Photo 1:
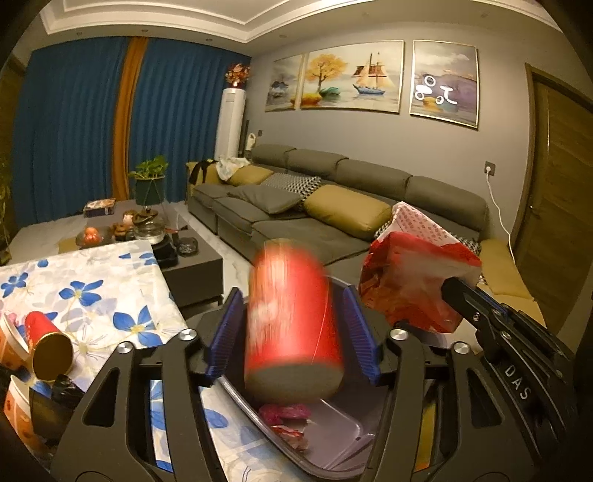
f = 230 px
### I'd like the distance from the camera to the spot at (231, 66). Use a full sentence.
The distance between the camera and the spot at (231, 66) comes out to 2591 millimetres.

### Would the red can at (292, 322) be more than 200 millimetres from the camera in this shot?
no

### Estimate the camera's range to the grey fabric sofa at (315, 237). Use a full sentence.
Measured from the camera, the grey fabric sofa at (315, 237) is 1348 millimetres away.

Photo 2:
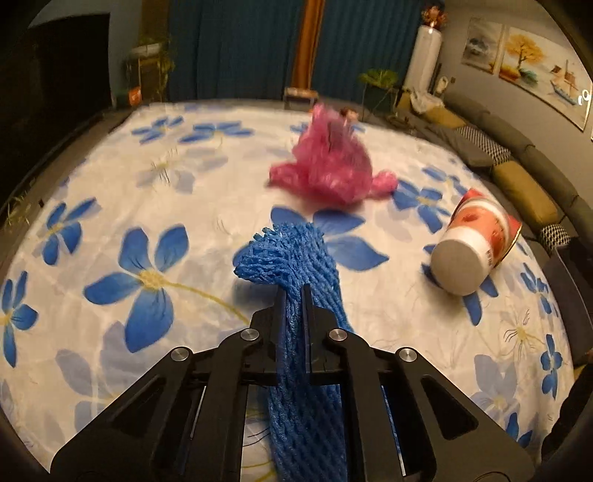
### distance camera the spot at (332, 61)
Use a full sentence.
Seen from the camera, the spot at (332, 61) lies at a depth of 2237 millimetres.

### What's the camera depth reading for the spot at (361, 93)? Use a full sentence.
The z-distance from the camera to the spot at (361, 93) is 2576 millimetres.

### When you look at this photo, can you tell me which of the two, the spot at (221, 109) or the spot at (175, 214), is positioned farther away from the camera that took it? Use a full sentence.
Of the spot at (221, 109) and the spot at (175, 214), the one farther from the camera is the spot at (221, 109).

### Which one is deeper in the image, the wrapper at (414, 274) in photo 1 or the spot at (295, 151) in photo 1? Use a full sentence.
Ranking the spot at (295, 151) in photo 1 and the wrapper at (414, 274) in photo 1 by depth, the farther comes out as the spot at (295, 151) in photo 1.

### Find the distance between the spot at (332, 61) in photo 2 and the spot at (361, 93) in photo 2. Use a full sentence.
Measured point to point, the spot at (332, 61) in photo 2 and the spot at (361, 93) in photo 2 are 625 millimetres apart.

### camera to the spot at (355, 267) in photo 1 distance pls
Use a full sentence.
The image puts the spot at (355, 267) in photo 1 at a depth of 1038 millimetres.

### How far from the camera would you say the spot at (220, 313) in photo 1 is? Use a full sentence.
The spot at (220, 313) in photo 1 lies at roughly 89 millimetres from the camera.

